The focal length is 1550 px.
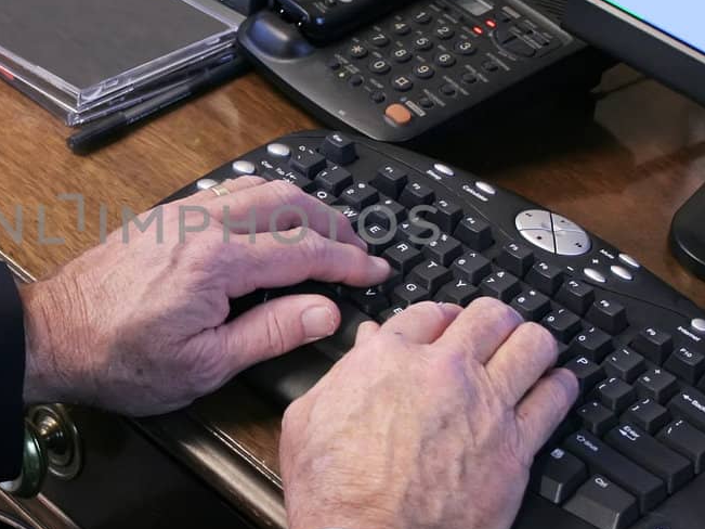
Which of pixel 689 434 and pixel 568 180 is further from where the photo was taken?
pixel 568 180

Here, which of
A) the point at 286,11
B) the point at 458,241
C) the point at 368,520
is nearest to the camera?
the point at 368,520

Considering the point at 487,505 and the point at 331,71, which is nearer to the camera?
the point at 487,505

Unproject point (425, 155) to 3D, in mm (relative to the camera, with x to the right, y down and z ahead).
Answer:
(43, -65, 934)

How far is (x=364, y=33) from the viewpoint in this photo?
1.01 metres

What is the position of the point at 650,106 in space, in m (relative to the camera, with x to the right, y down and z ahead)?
(0.20, -0.11, 1.10)

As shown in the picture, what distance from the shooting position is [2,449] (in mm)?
882

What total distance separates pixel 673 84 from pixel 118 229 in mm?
336

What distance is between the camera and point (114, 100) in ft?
3.12

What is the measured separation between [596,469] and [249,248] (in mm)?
204

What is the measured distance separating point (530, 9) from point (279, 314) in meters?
0.34

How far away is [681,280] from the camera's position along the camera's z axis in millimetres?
942

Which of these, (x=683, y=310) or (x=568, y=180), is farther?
(x=568, y=180)

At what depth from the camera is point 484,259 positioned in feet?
2.75

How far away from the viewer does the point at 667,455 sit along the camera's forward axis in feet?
2.46

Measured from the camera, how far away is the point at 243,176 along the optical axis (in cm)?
87

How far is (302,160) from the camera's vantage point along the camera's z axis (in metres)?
0.89

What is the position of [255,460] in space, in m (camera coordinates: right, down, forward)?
(-0.05, 0.10, 0.76)

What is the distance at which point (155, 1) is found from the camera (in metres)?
1.04

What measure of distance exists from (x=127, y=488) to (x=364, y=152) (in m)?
0.23

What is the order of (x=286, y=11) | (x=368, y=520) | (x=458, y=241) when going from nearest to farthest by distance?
1. (x=368, y=520)
2. (x=458, y=241)
3. (x=286, y=11)

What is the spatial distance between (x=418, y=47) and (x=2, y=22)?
0.27 metres

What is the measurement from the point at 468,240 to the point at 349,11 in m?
0.22
